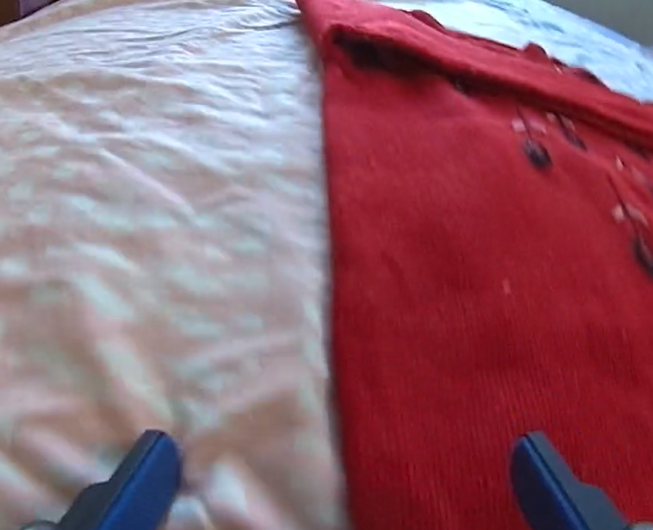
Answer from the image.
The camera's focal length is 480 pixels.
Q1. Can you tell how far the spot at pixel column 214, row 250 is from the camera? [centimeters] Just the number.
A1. 15.7

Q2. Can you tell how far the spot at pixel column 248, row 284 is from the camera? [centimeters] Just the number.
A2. 15.2

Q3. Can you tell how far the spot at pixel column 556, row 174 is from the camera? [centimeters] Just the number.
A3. 23.5

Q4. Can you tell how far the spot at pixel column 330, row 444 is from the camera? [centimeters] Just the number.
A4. 12.1

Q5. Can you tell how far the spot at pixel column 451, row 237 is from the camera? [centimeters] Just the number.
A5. 18.2

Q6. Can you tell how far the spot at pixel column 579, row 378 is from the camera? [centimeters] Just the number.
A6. 14.6

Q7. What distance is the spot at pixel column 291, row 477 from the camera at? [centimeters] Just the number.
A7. 11.3

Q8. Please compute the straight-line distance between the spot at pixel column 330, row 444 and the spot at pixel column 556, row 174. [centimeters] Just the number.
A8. 19.6

